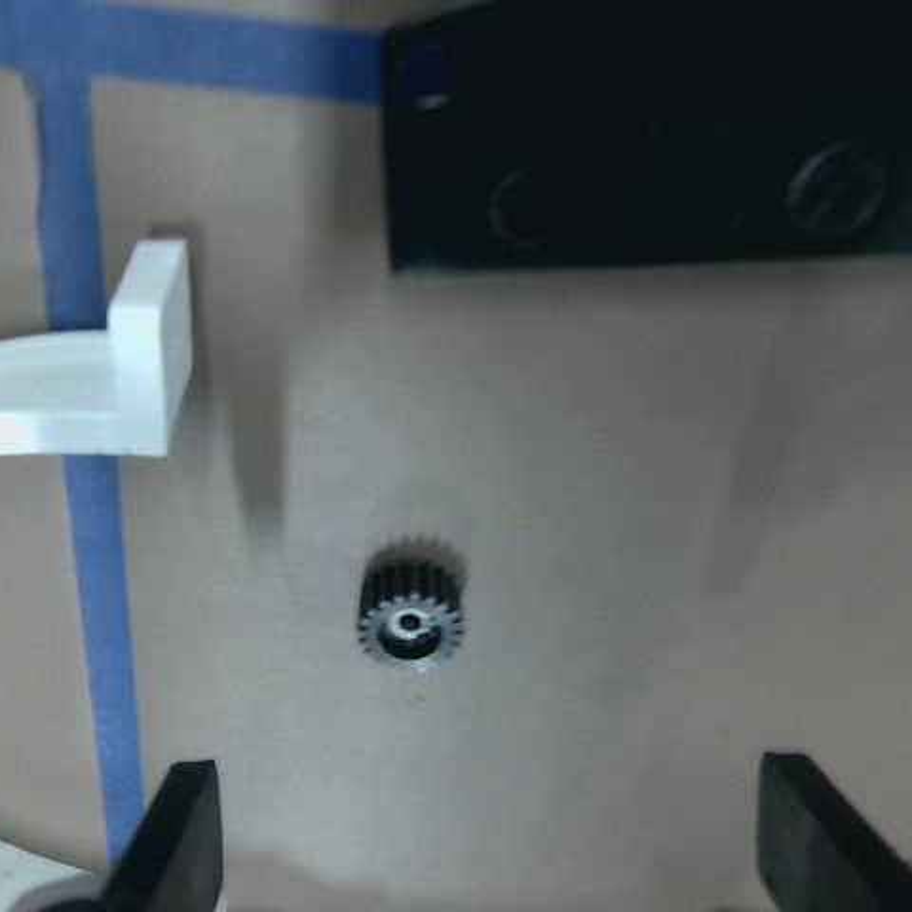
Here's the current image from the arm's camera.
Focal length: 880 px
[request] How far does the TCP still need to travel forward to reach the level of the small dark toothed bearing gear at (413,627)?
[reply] 19 mm
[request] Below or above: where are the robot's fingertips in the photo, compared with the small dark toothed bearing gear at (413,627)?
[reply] below
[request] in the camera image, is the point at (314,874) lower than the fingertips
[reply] yes
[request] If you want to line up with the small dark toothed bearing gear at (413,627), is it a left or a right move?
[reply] left
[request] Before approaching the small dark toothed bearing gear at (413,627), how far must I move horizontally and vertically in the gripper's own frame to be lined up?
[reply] left 13 mm; up 22 mm
